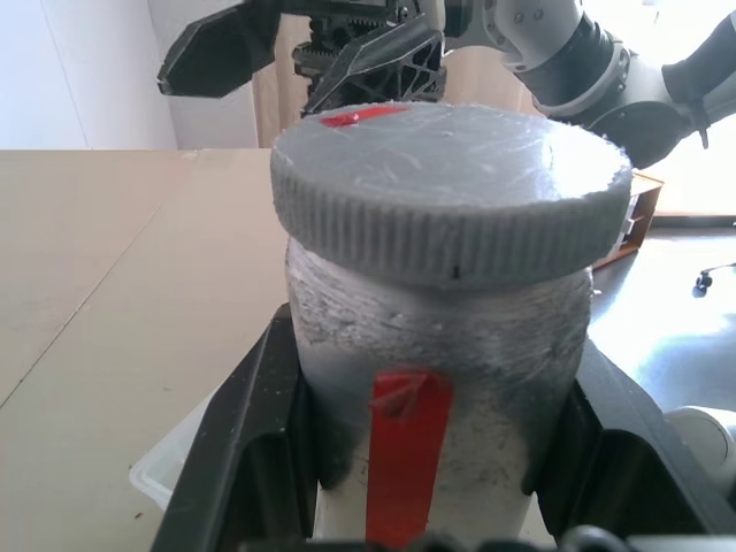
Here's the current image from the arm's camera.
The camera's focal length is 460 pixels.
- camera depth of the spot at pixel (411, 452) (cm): 6
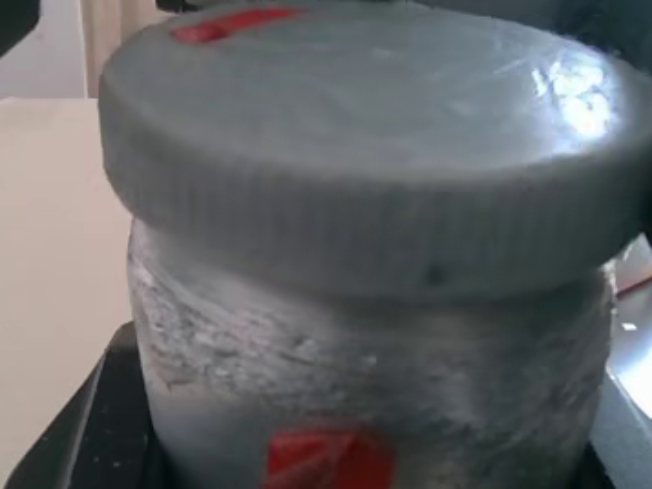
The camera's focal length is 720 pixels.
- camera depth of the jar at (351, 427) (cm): 6
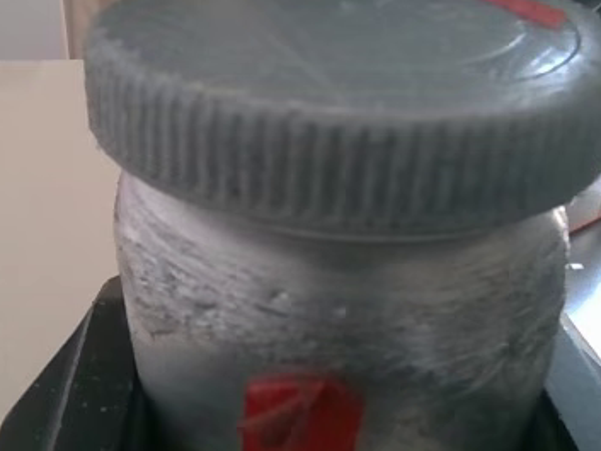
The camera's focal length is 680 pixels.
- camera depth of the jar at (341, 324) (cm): 6
